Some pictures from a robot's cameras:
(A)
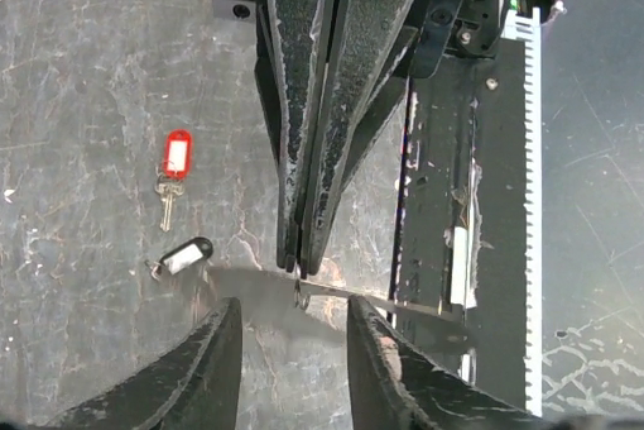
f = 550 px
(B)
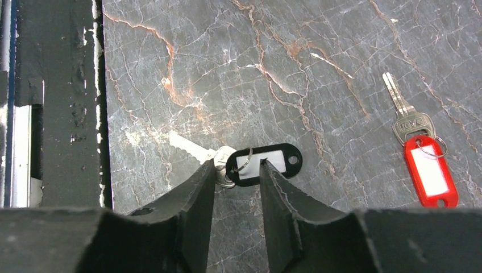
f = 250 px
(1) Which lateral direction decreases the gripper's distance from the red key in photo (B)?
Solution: right
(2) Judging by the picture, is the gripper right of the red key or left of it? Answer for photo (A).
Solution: right
